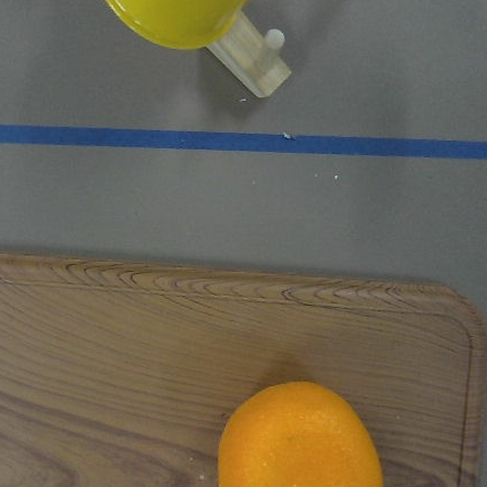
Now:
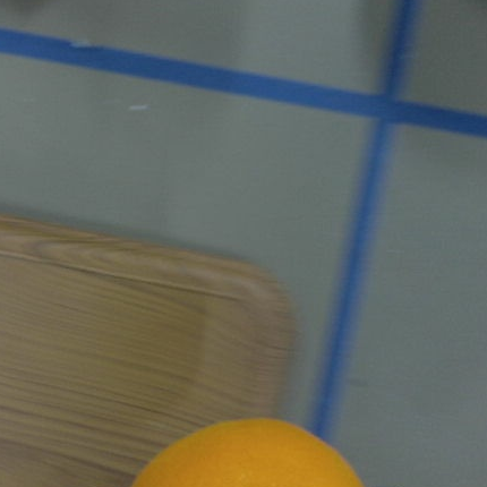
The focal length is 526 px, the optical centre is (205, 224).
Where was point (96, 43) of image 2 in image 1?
[300, 134]
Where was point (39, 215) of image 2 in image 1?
[275, 269]
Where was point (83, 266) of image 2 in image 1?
[323, 304]
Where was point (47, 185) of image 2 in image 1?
[277, 245]
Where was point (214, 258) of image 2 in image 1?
[416, 285]
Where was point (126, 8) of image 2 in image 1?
[318, 104]
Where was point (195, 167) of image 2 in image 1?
[386, 216]
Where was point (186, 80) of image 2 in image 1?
[370, 151]
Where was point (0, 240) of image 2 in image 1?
[259, 292]
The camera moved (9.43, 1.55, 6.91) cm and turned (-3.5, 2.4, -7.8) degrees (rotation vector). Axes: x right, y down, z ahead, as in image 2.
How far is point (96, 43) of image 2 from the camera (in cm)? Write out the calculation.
Match in image 1: (300, 134)
Lens distortion: small
Corrected for the turn = (300, 134) rotated by (3.5, -2.4, 7.8) degrees = (292, 114)
Shift in x = 292 - 96 = 196 px
Pixels from centre = 292 - 205 = 87 px
Depth = (focal length * move right - pixels from centre * move ahead) / shift = (526 * 9.43 - 87 * 6.91) / 196 = (4960.18 - 601.17) / 196 = 4359.01 / 196 = 22.2 cm
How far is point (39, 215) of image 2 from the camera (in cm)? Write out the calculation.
Match in image 1: (275, 269)
Lens distortion: small
Corrected for the turn = (275, 269) rotated by (3.5, -2.4, 7.8) degrees = (248, 244)
Shift in x = 248 - 39 = 209 px
Pixels from centre = 248 - 205 = 43 px
Depth = (focal length * move right - pixels from centre * move ahead) / shift = (526 * 9.43 - 43 * 6.91) / 209 = (4960.18 - 297.13) / 209 = 4663.05 / 209 = 22.3 cm
